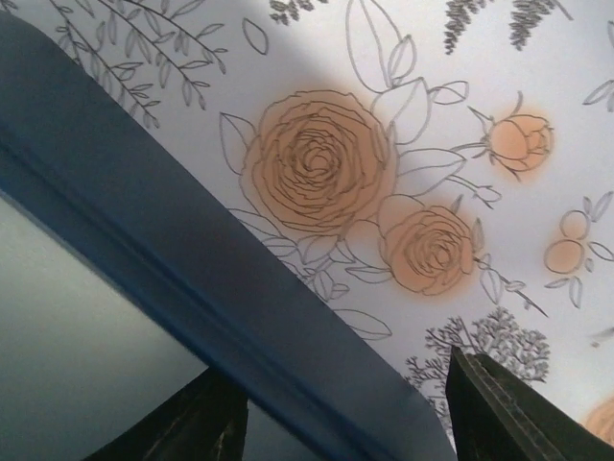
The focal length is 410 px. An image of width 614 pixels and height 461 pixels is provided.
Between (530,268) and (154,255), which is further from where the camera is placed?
(530,268)

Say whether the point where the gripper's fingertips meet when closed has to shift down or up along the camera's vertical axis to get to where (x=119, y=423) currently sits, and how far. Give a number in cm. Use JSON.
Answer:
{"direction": "down", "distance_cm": 2.4}

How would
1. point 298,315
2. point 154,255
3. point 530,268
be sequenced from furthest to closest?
point 530,268 > point 298,315 > point 154,255

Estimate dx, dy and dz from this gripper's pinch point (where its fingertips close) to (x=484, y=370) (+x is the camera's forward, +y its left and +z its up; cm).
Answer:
(-1.3, -2.5, 0.6)

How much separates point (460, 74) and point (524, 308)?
0.241 feet

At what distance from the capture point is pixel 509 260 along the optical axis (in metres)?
0.119

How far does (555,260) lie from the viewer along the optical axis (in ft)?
0.392

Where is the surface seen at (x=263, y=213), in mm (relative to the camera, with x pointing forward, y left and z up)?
(115, 12, 5)

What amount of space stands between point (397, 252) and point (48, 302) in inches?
3.90

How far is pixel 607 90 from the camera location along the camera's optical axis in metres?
0.108

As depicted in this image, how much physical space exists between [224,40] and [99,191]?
0.177 feet

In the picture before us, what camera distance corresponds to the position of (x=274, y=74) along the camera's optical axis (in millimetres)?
106

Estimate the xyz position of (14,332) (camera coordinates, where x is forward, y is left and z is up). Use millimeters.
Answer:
(123, 82, -29)

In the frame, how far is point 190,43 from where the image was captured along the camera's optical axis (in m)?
0.104

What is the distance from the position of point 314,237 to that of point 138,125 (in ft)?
0.175

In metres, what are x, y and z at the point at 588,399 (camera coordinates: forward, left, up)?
(0.131, -0.096, -0.058)

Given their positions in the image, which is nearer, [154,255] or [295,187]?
[154,255]

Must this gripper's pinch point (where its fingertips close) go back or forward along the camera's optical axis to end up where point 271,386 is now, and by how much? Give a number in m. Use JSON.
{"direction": "back", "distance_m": 0.021}

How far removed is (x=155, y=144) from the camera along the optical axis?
0.108m

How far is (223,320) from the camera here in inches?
2.84

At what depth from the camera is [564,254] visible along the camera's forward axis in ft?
0.391

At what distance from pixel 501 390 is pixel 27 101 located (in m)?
0.098

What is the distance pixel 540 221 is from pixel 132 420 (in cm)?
13.8

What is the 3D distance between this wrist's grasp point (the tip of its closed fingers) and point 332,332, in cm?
1.6

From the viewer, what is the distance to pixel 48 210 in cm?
6.3

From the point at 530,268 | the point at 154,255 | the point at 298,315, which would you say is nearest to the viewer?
the point at 154,255
